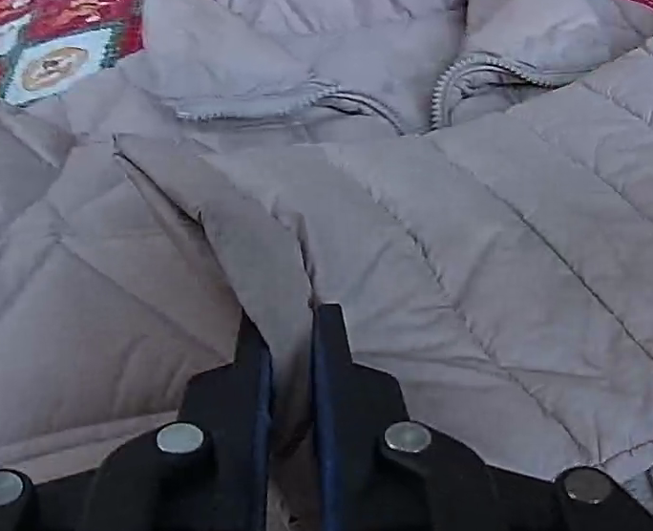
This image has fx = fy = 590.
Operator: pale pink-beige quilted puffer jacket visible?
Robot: Yep
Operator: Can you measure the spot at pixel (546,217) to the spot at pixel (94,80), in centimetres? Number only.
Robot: 25.3
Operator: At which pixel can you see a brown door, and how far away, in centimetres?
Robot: Not in frame
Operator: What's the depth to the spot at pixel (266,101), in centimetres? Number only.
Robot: 26.5
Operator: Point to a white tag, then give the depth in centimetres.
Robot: No white tag visible
